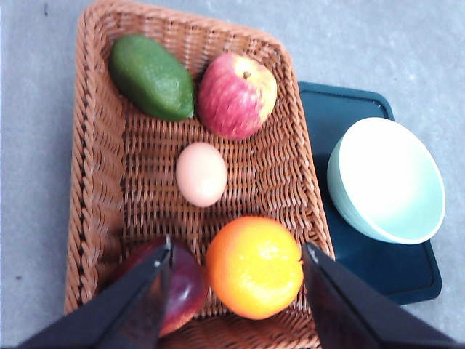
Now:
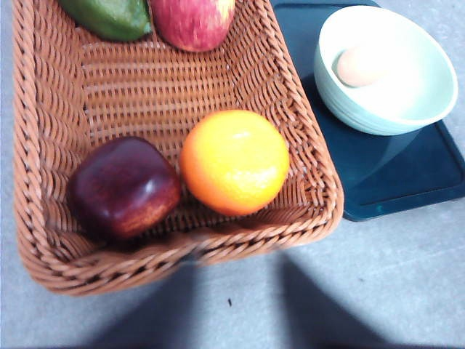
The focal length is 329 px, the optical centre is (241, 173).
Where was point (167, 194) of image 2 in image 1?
[198, 303]
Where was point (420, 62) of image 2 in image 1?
[416, 174]
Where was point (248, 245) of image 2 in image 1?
out of view
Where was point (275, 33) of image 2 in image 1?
[304, 142]
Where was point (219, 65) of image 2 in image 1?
[245, 149]
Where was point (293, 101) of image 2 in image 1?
[311, 212]
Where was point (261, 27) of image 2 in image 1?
[291, 132]
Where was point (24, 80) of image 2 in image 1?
[83, 176]
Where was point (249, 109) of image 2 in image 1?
[267, 200]
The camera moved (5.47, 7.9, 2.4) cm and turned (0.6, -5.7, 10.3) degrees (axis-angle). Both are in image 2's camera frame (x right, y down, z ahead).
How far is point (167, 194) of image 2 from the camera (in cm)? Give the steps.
Same point in image 1: (198, 303)
Lens distortion: small
Without the rotation = (198, 303) rotated by (-0.6, 5.7, -10.3) degrees = (255, 309)
Disparity in y = 309 - 194 = 115 px
Pixels from centre = 309 - 173 = 136 px
Depth = (focal length × move down - pixels from centre × move ahead) / disparity = (329 × 7.9 - 136 × 2.4) / 115 = (2599.1 - 326.4) / 115 = 2272.7 / 115 = 19.8 cm
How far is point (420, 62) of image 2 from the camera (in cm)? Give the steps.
Same point in image 1: (416, 174)
Lens distortion: small
Without the rotation = (416, 174) rotated by (-0.6, 5.7, -10.3) degrees = (458, 141)
Disparity in y = 141 - 62 = 79 px
Pixels from centre = 141 - 173 = -32 px
Depth = (focal length × move down - pixels from centre × move ahead) / disparity = (329 × 7.9 - (-32) × 2.4) / 79 = (2599.1 - (-76.8)) / 79 = 2675.9 / 79 = 33.9 cm
